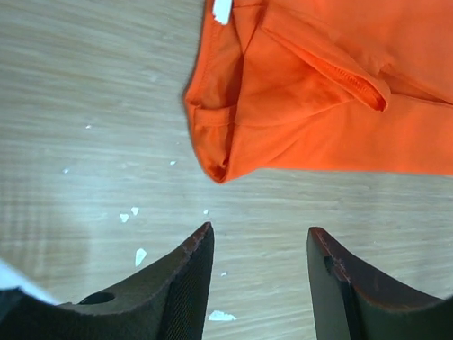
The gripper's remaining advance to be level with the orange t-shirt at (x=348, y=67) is 20.0 centimeters.
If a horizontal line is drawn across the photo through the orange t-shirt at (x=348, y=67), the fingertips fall below it.
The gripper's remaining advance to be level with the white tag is 20.8 centimeters.
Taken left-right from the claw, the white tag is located 3.3 centimeters to the left.
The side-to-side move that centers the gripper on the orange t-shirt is 7.5 centimeters to the right.
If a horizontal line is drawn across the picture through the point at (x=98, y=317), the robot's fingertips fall above it.
